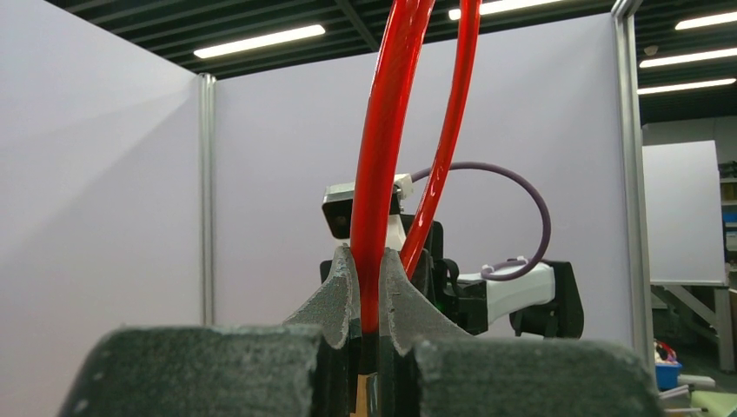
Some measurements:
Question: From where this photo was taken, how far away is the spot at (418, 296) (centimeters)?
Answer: About 9.6 centimeters.

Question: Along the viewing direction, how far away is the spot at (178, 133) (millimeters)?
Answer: About 962 millimeters.

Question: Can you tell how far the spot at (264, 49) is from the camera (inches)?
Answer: About 127.6 inches.

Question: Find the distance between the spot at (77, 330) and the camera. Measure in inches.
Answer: About 27.9 inches.

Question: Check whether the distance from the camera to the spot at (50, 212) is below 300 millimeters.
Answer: No.

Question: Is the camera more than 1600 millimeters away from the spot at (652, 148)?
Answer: Yes.

